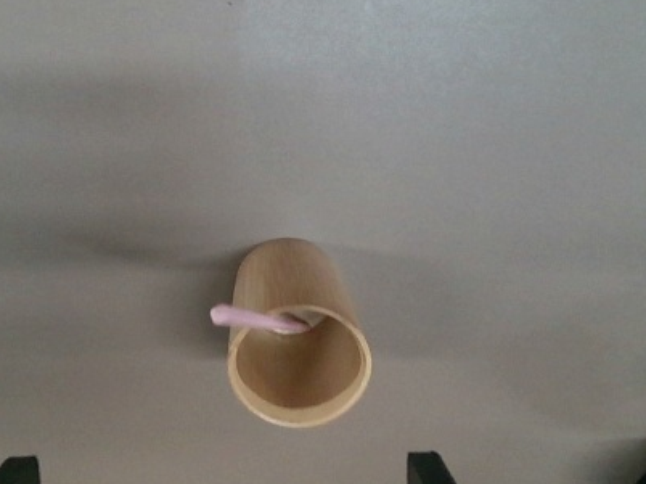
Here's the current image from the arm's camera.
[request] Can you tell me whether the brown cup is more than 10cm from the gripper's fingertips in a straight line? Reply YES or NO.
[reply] YES
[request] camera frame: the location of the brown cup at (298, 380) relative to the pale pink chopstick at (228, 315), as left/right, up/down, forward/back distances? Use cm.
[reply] Right: 3.7cm / down: 6.0cm / forward: 13.8cm
